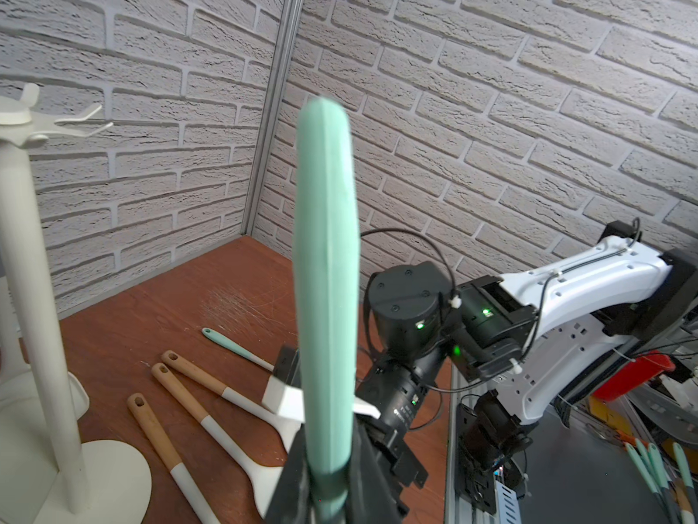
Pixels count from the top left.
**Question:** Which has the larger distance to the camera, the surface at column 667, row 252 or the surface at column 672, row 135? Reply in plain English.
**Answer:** The surface at column 672, row 135 is farther.

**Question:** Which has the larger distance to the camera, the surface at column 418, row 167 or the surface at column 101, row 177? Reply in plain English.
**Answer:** The surface at column 418, row 167 is farther.

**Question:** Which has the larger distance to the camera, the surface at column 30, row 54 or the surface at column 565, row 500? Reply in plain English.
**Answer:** The surface at column 565, row 500 is farther.

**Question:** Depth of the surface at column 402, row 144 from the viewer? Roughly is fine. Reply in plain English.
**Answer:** Roughly 721 millimeters.

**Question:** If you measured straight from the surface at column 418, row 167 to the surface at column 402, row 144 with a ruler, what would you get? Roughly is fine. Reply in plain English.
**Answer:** Around 62 millimeters.

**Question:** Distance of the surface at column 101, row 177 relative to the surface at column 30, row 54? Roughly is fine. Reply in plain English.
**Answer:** The distance is about 170 millimeters.

